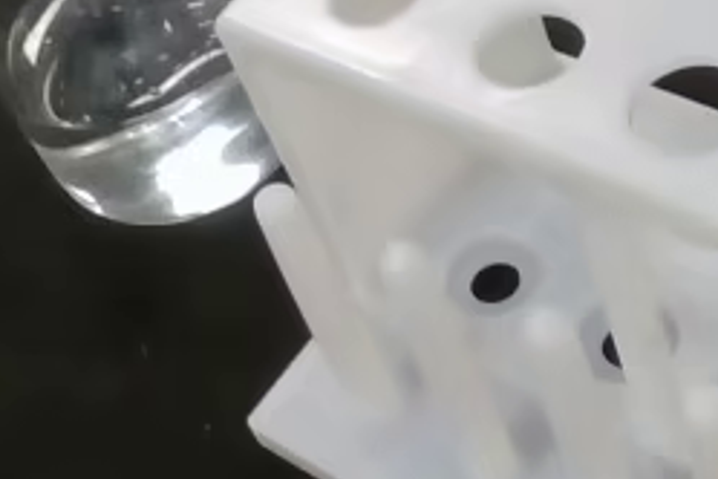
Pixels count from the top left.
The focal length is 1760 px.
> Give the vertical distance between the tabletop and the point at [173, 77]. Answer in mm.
About 37 mm
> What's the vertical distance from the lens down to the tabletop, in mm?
About 279 mm
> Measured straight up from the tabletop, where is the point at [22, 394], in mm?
About 0 mm
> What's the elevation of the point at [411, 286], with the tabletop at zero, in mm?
About 63 mm
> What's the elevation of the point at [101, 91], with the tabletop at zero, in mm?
About 40 mm
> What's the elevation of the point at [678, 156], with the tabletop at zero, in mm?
About 89 mm
